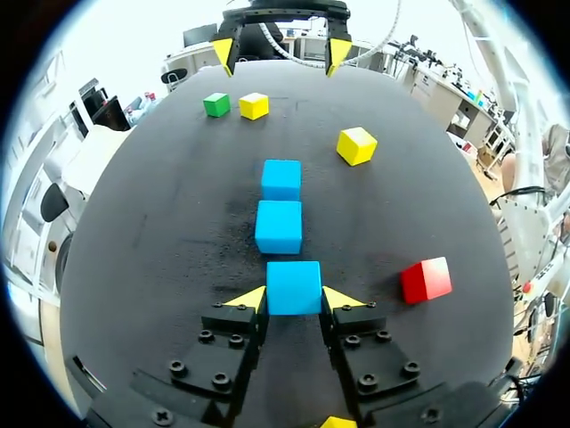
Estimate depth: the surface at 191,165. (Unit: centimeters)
19.2
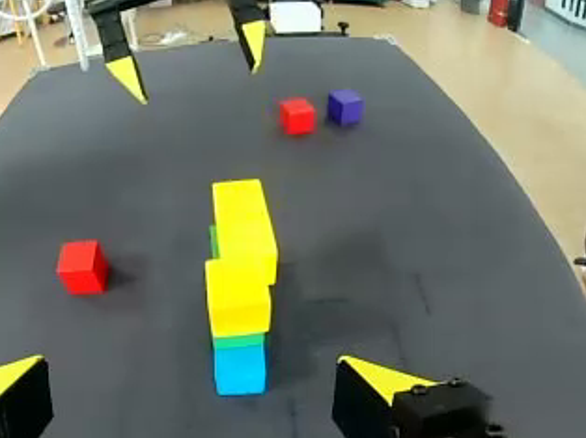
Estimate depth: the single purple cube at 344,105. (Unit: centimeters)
44.2
